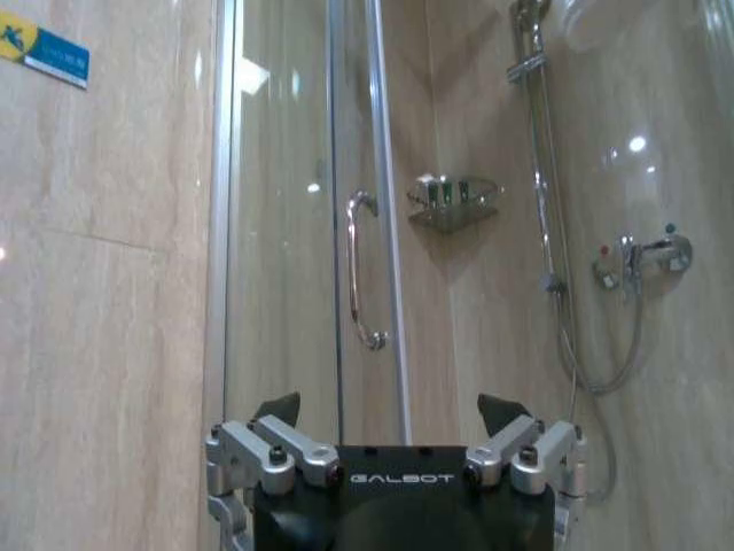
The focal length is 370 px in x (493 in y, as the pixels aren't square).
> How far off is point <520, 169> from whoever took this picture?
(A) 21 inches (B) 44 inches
B
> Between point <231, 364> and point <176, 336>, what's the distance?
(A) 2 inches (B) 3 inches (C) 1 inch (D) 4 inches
D
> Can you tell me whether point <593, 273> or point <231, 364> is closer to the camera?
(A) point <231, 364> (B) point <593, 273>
A
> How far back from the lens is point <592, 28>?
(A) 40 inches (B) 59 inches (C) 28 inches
A
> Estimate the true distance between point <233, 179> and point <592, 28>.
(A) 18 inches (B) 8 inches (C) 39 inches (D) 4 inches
C
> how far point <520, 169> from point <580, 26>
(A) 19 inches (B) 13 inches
B
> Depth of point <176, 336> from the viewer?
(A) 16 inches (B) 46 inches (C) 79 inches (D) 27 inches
D
